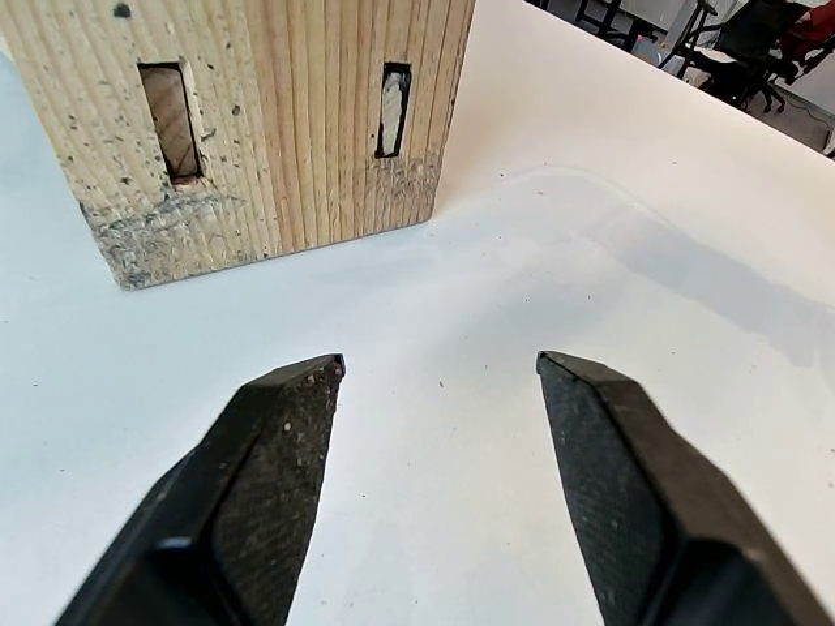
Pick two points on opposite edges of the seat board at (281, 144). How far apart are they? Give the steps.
Actual size ≈ 17.3 cm
Endpoints: (52, 144), (445, 144)
Apparent size = 445 − 52 = 393 px
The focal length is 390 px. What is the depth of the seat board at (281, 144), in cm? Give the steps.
Depth = focal length × actual size / apparent size = 390 × 17.3 / 393 = 17.2 cm
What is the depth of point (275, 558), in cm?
6.5
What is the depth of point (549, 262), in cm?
26.0
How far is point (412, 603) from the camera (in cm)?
12.9
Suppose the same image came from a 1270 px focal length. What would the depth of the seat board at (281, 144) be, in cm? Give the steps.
Depth = focal length × actual size / apparent size = 1270 × 17.3 / 393 = 55.9 cm
